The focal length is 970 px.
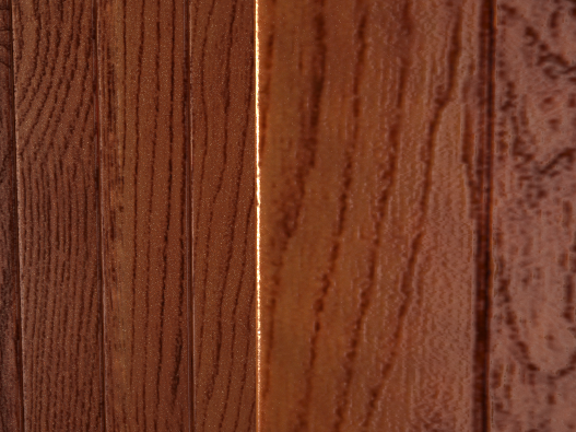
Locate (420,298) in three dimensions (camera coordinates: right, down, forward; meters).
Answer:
(0.05, 0.03, 0.40)

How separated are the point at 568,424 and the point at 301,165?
0.15 m

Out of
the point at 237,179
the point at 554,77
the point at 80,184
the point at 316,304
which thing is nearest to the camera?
the point at 554,77

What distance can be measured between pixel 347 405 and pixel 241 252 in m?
0.67

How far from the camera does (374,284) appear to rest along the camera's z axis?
40 centimetres

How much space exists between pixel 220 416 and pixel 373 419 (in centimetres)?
72

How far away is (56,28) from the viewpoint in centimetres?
113

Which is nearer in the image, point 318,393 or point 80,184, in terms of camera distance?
point 318,393

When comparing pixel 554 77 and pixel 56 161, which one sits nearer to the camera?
pixel 554 77

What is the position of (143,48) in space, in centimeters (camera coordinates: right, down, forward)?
(-16, -19, 109)

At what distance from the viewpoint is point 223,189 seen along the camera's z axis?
1.07 metres

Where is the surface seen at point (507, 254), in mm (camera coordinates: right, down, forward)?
(85, 15, 381)

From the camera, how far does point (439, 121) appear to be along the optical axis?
0.38 meters

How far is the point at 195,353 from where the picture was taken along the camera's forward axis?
1107mm

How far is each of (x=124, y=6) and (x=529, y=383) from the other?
2.69 ft

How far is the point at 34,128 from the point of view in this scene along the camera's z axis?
1.15 metres

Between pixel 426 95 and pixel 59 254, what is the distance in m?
0.84

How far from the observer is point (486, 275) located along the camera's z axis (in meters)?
0.38

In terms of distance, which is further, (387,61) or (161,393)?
(161,393)

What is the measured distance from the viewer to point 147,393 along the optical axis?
1135mm

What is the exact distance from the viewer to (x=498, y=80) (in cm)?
37

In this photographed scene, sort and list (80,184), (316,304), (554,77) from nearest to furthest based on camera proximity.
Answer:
(554,77)
(316,304)
(80,184)

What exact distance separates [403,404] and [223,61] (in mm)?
709
